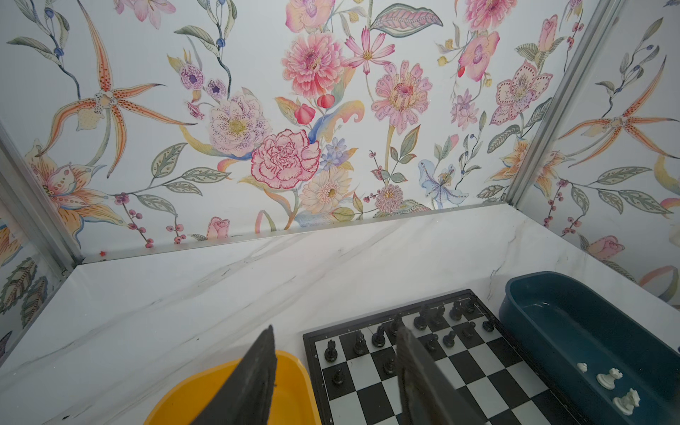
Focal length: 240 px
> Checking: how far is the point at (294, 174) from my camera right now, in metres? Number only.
0.566
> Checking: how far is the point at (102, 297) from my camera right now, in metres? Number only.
0.406
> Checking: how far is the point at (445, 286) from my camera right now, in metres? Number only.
0.477
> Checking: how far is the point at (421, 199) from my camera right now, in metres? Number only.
0.731
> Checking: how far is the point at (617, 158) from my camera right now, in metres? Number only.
0.584
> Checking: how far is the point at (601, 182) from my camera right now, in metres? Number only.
0.615
